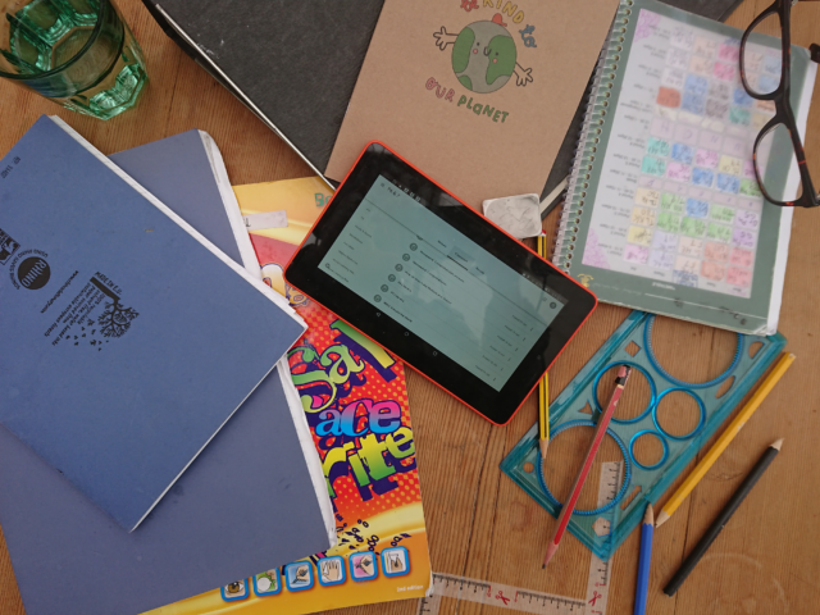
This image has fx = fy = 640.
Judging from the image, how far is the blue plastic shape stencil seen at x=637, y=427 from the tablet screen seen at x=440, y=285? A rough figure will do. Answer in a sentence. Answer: The straight-line distance between the blue plastic shape stencil seen at x=637, y=427 and the tablet screen seen at x=440, y=285 is 18 centimeters.
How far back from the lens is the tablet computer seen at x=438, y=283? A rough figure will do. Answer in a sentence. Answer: Looking through the camera, the tablet computer seen at x=438, y=283 is about 44 centimeters away.
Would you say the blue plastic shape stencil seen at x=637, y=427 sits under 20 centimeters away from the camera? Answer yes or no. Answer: no
